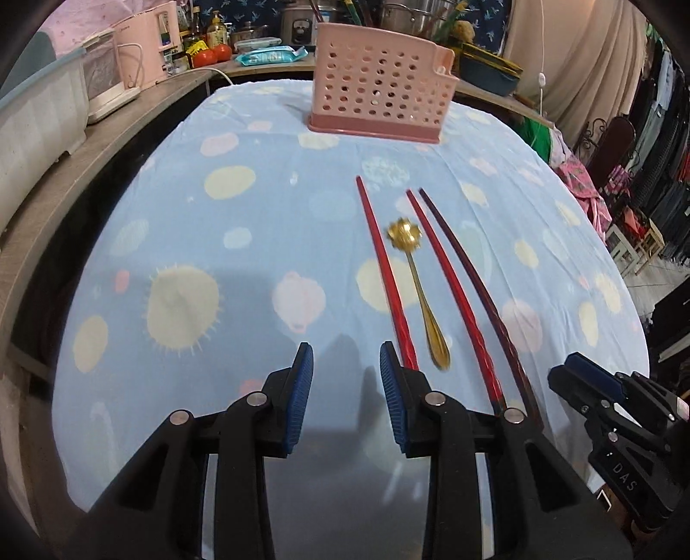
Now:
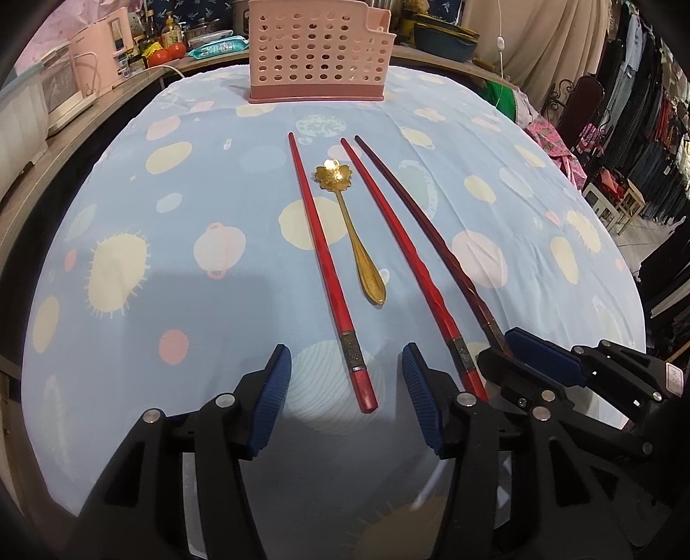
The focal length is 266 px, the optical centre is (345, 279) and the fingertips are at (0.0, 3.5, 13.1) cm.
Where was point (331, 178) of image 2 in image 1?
[404, 238]
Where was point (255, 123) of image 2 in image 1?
[320, 158]
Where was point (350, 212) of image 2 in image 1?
[419, 276]
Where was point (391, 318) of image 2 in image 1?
[452, 381]
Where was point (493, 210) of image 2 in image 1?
[536, 275]
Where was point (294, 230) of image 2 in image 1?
[371, 290]
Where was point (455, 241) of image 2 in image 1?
[505, 309]
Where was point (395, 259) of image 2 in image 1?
[457, 327]
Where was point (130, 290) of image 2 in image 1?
[202, 332]
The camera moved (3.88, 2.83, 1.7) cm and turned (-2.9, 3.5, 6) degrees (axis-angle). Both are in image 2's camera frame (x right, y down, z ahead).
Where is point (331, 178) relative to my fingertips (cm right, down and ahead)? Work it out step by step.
In image 1: (404, 238)
Lens distortion: small
Without the rotation = (404, 238) rotated by (2.9, -3.5, -6) degrees = (382, 220)
Shift in x = 382 - 331 = 51 px
Pixels from centre = 382 - 345 = 37 px
Depth = (focal length * move right - pixels from centre * move ahead) / shift = (266 * 3.88 - 37 * 1.7) / 51 = (1032.08 - 62.9) / 51 = 969.18 / 51 = 19.0 cm
Right of the camera ≈ -1.0 cm
Down from the camera ≈ -7.6 cm
From the fingertips = (right, down, depth) - fingertips = (-1.0, -7.6, 19.0) - (0.0, 3.5, 13.1) = (-1.0, -11.1, 5.9) cm
Between the fingers? no
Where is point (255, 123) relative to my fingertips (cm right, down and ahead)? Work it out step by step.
In image 1: (320, 158)
Lens distortion: too large to triangulate
Depth by eye ≈ 23.4 cm
Right of the camera ≈ -9.6 cm
Down from the camera ≈ -16.4 cm
From the fingertips = (right, down, depth) - fingertips = (-9.6, -16.4, 23.4) - (0.0, 3.5, 13.1) = (-9.6, -19.9, 10.3) cm
Between the fingers? no
